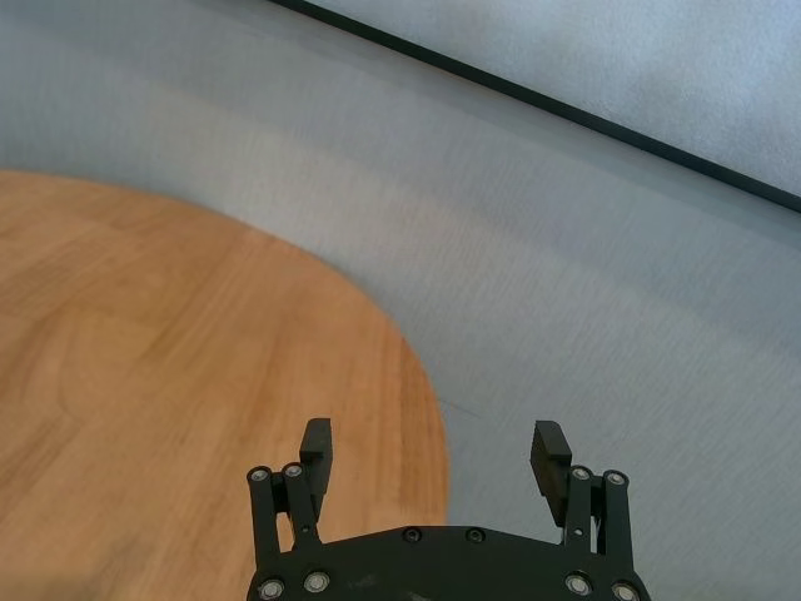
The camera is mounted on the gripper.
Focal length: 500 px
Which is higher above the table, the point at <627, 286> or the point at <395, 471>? The point at <627, 286>.
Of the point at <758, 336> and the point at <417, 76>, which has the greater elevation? The point at <417, 76>.
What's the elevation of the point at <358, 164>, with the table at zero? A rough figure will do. 0.12m.
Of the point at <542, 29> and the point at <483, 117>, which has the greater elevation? The point at <542, 29>.
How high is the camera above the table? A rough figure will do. 0.25m.
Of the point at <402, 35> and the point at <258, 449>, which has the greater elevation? The point at <402, 35>.
